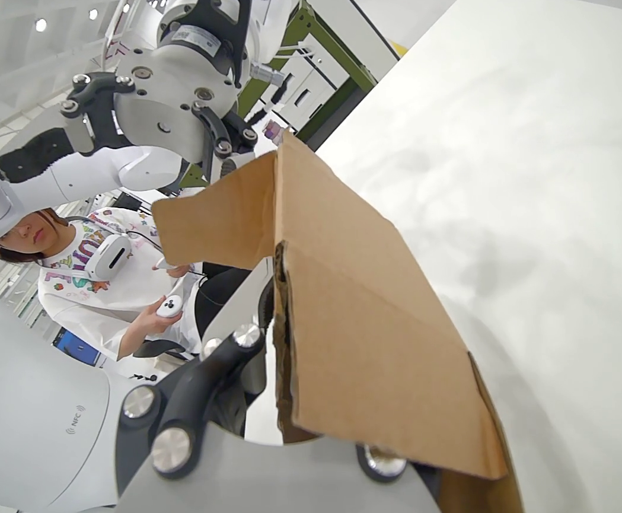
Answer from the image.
I wonder if the spot at (153, 487) is further away from the camera than the spot at (375, 179).

No

Measured from the camera, is the spot at (20, 0) farther than the spot at (185, 65)?

Yes

distance from camera to the spot at (138, 258)? [inches] Round it.

About 32 in

Estimate the distance between the camera and the spot at (235, 165). [inches] Round it.

About 6 in

So how far away from us is the spot at (11, 356) in this picture? [inches] Round it.

About 13 in

The spot at (375, 179) from the spot at (153, 487), distance? [inches] Round it.

About 16 in

I'd like to know the distance between the spot at (185, 65) and the spot at (235, 165). [inches] Round it.

About 3 in

